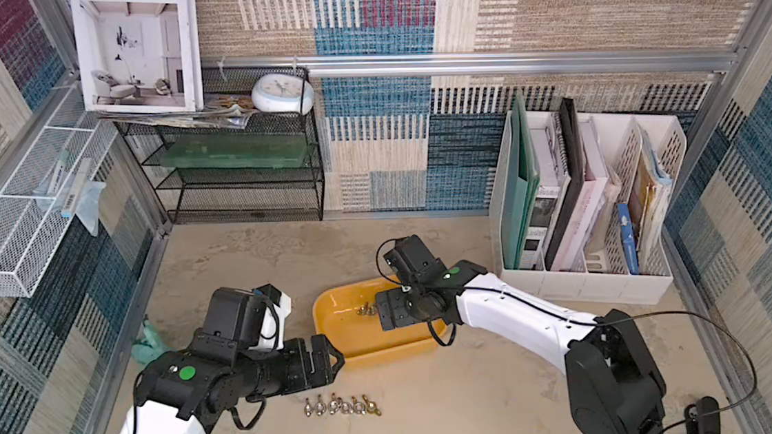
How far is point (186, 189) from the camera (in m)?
1.17
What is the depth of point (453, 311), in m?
0.70
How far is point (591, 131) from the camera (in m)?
1.00
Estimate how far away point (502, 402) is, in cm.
93.8
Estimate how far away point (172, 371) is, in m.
0.52
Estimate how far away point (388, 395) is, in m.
0.94
